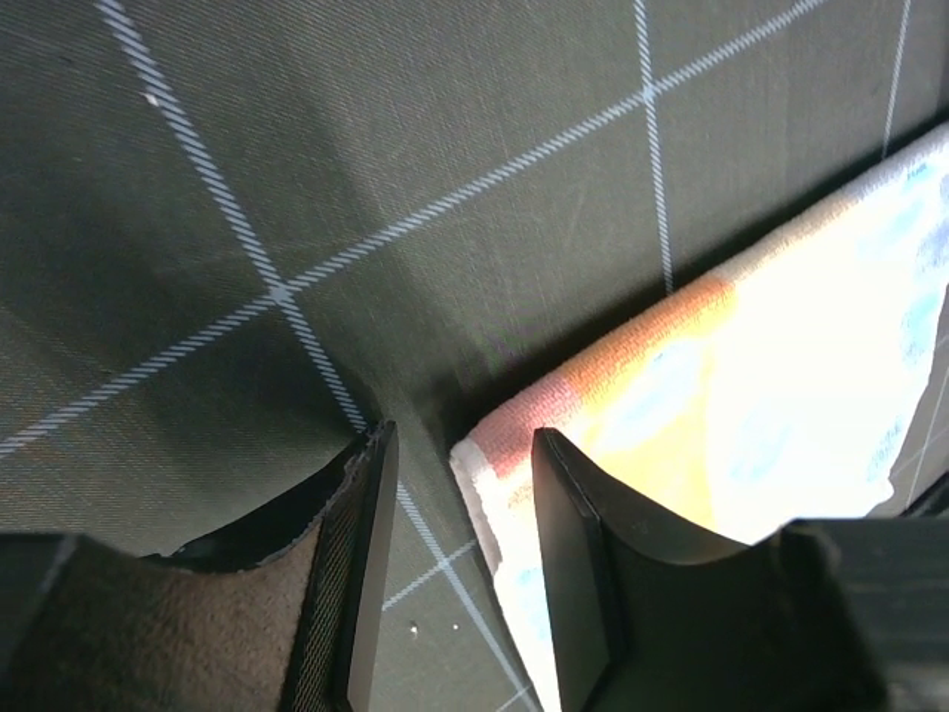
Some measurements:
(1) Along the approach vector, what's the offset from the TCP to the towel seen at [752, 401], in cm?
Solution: 5.2 centimetres
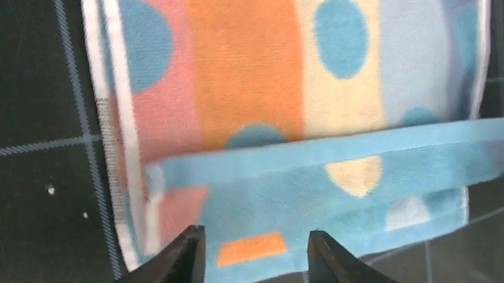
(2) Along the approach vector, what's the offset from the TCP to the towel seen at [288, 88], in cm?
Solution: 10.5 centimetres
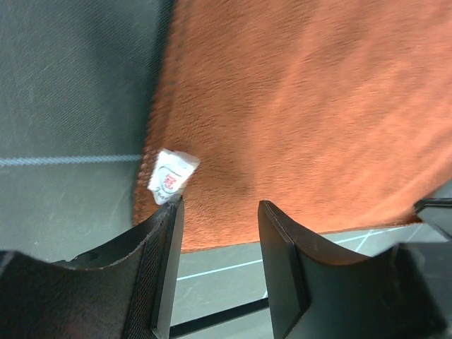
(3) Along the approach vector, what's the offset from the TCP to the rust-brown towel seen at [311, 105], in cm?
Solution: 4.3 centimetres
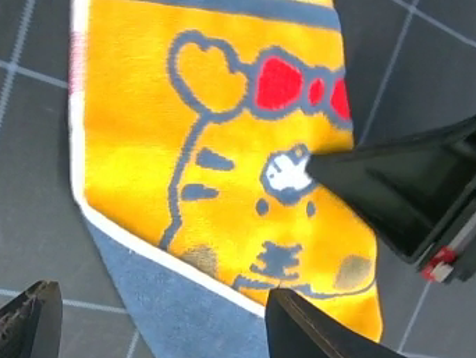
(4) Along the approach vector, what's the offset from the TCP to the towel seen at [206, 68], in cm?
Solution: 16.0 centimetres
